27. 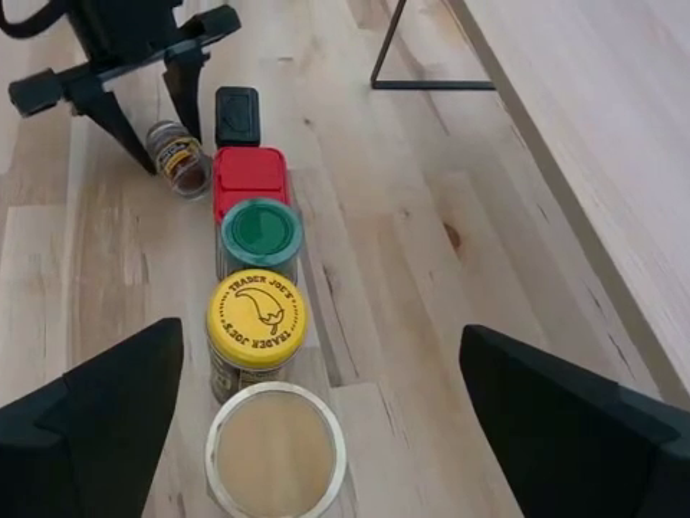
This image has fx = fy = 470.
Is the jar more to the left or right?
left
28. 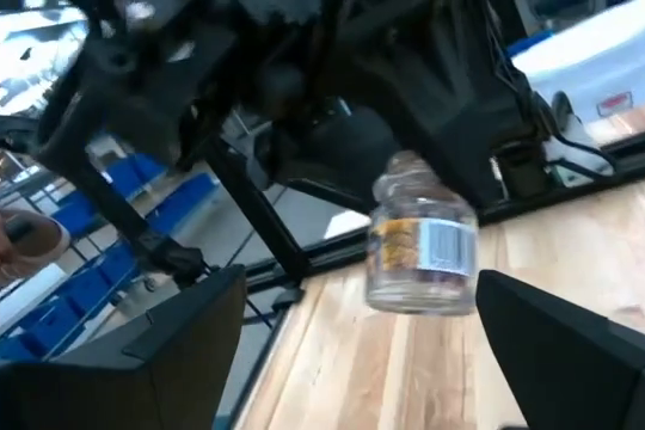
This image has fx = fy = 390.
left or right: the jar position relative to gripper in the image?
right
